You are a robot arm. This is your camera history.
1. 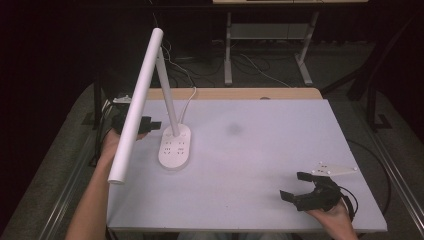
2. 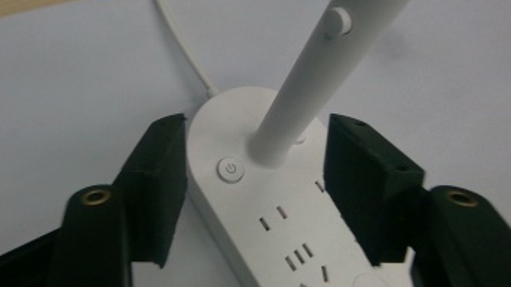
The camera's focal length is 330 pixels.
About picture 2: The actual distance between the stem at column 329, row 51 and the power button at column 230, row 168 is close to ninety-seven millimetres.
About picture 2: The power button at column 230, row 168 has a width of sixteen millimetres.
